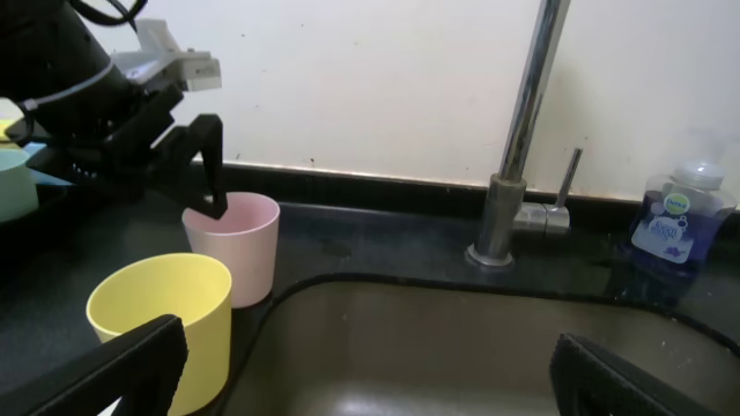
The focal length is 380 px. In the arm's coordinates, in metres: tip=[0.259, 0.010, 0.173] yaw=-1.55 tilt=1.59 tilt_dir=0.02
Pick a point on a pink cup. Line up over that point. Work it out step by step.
Pink cup: at (239, 245)
Where the gripper would land: below the image
Offset right in the image: about -0.099 m
Offset up in the image: about 0.176 m
Image right, in the arm's axes = (cos(yaw), sin(yaw)) = (cos(-1.55), sin(-1.55)) = (0.021, -1.000)
Image up, in the arm's axes = (-sin(yaw), cos(yaw)) = (1.000, 0.021)
Move = offset right * image right + offset up * image up = -0.099 * (0.021, -1.000) + 0.176 * (1.000, 0.021) = (0.174, 0.103) m
Target = tip + move = (0.259, 0.010) + (0.174, 0.103) = (0.433, 0.113) m
Distance to move = sqrt(0.174^2 + 0.103^2) = 0.202 m
Lined up to begin with (within 0.02 m)? 0.202 >= 0.02, so no
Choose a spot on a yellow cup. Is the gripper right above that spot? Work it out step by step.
Yellow cup: at (206, 344)
Where the gripper would land: below the image
Offset right in the image: about -0.092 m
Offset up in the image: about 0.086 m
Image right, in the arm's axes = (cos(yaw), sin(yaw)) = (cos(-1.55), sin(-1.55)) = (0.021, -1.000)
Image up, in the arm's axes = (-sin(yaw), cos(yaw)) = (1.000, 0.021)
Move = offset right * image right + offset up * image up = -0.092 * (0.021, -1.000) + 0.086 * (1.000, 0.021) = (0.084, 0.094) m
Target = tip + move = (0.259, 0.010) + (0.084, 0.094) = (0.343, 0.104) m
Distance to move = sqrt(0.084^2 + 0.094^2) = 0.126 m
Lined up (within 0.02 m)? 0.126 >= 0.02, so no
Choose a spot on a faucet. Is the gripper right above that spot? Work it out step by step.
Faucet: at (520, 139)
Where the gripper would land: below the image
Offset right in the image: about 0.144 m
Offset up in the image: about 0.289 m
Image right, in the arm's axes = (cos(yaw), sin(yaw)) = (cos(-1.55), sin(-1.55)) = (0.021, -1.000)
Image up, in the arm's axes = (-sin(yaw), cos(yaw)) = (1.000, 0.021)
Move = offset right * image right + offset up * image up = 0.144 * (0.021, -1.000) + 0.289 * (1.000, 0.021) = (0.292, -0.138) m
Target = tip + move = (0.259, 0.010) + (0.292, -0.138) = (0.551, -0.128) m
Distance to move = sqrt(0.292^2 + (-0.138)^2) = 0.323 m
Lined up (within 0.02 m)? 0.323 >= 0.02, so no
